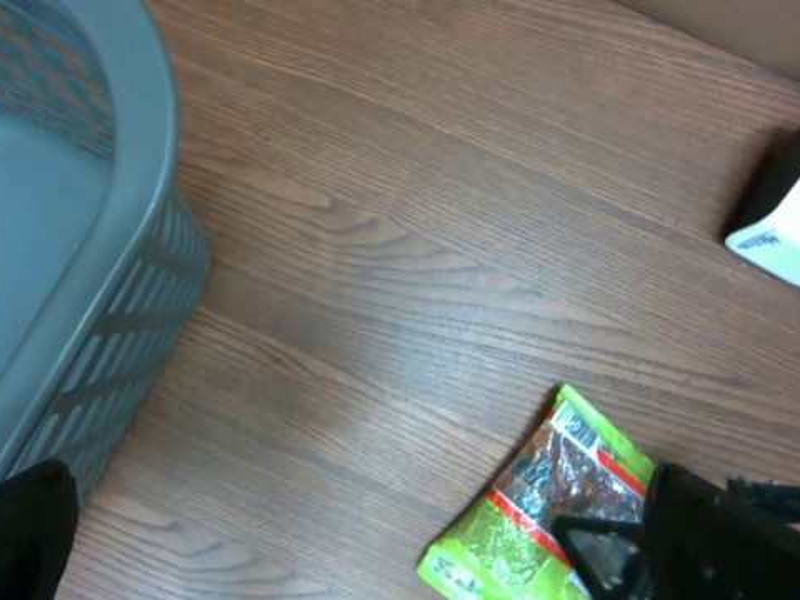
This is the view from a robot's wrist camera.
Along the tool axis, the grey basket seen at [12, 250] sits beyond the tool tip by 33.4 cm.
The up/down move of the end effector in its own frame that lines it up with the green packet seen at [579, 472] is 22.9 cm down.
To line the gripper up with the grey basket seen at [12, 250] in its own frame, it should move 27.7 cm left and 8.0 cm down.
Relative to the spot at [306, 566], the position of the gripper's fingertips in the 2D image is higher.
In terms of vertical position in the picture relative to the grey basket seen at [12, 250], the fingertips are further down.
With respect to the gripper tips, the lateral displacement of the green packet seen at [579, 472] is 17.2 cm right.
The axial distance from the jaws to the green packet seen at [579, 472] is 24.6 cm.
